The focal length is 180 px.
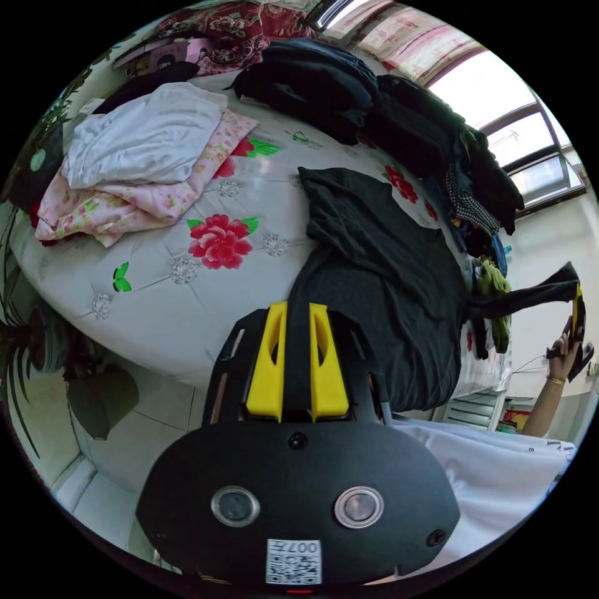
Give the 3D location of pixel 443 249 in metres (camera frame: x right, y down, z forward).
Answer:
(0.442, -0.166, 0.420)

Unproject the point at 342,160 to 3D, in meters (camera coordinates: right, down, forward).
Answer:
(0.096, -0.333, 0.322)

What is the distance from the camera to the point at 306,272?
22.8 cm

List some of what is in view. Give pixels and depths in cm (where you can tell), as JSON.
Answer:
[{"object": "floral bedspread", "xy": [156, 312], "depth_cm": 15.7}, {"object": "floor", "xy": [125, 437]}, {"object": "dark gray knit long-sleeve shirt", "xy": [374, 274], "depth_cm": 28.3}]

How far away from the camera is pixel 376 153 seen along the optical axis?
0.400 meters

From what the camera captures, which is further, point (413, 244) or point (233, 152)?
point (413, 244)

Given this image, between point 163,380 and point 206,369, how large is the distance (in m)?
0.984

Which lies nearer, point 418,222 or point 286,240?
point 286,240

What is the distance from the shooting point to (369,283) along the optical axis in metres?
0.276

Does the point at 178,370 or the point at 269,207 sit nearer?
the point at 178,370

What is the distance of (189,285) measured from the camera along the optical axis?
6.94 inches

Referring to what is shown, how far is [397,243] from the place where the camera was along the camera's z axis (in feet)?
1.057

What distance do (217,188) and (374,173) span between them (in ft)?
1.281

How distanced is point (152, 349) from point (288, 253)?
0.210 meters

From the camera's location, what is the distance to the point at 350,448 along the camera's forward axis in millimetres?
43

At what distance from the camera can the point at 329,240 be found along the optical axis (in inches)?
8.83

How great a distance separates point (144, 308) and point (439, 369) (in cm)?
56.2

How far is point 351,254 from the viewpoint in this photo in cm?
25.3
